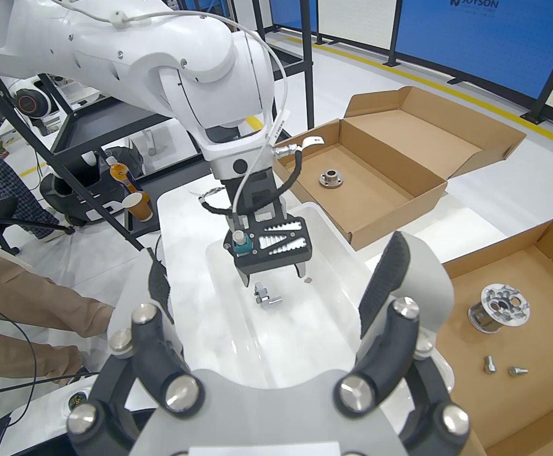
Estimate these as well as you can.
Question: Let me know how far beyond point column 487, row 382 point column 487, row 280 sits along the viewing direction.
[a] 7cm
[b] 4cm
[c] 12cm
[d] 2cm
Answer: a

Question: Point column 41, row 297 is it farther from camera than point column 463, row 221?
[a] Yes
[b] No
Answer: a

Question: Is the distance from the camera to point column 427, row 235 smaller than the distance from the camera to point column 116, row 353?
[a] Yes
[b] No
Answer: b

Question: What depth would a depth sensor at the camera report for point column 509, row 199?
[a] 208cm
[b] 396cm
[c] 57cm
[d] 109cm
Answer: d

